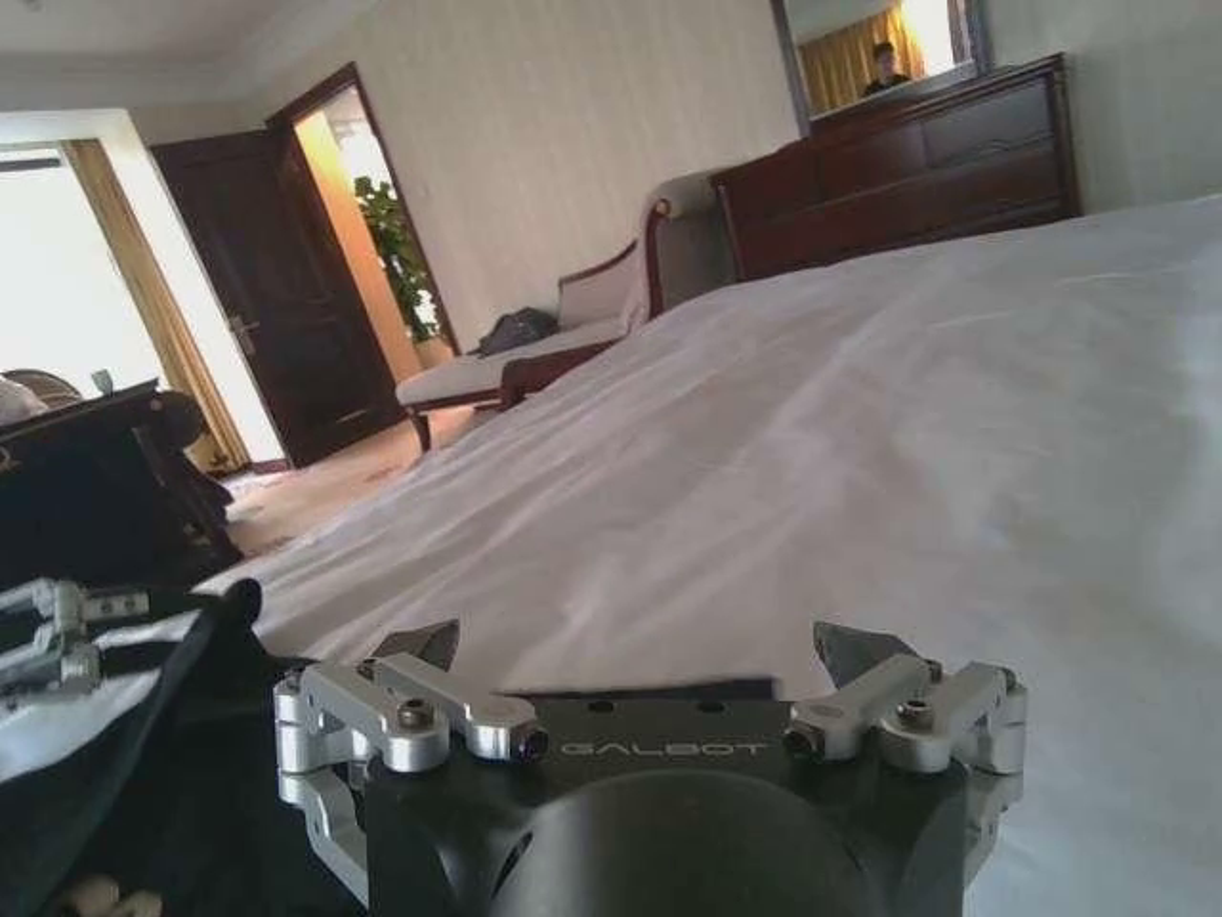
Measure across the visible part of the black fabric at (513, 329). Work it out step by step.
Actual size ≈ 42.8 cm
Edges: (480, 341), (555, 316)
Apparent size = sqrt((555 - 480)^2 + (341 - 316)^2) = 79 px
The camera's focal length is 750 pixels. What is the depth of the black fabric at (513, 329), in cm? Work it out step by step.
Distance = focal length * actual size / apparent size = 750 * 42.8 / 79 = 406.3 cm
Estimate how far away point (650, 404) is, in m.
0.731
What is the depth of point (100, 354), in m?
4.563
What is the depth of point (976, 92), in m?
2.279
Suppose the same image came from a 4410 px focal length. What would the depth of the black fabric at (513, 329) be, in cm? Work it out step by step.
Distance = focal length * actual size / apparent size = 4410 * 42.8 / 79 = 2389.2 cm
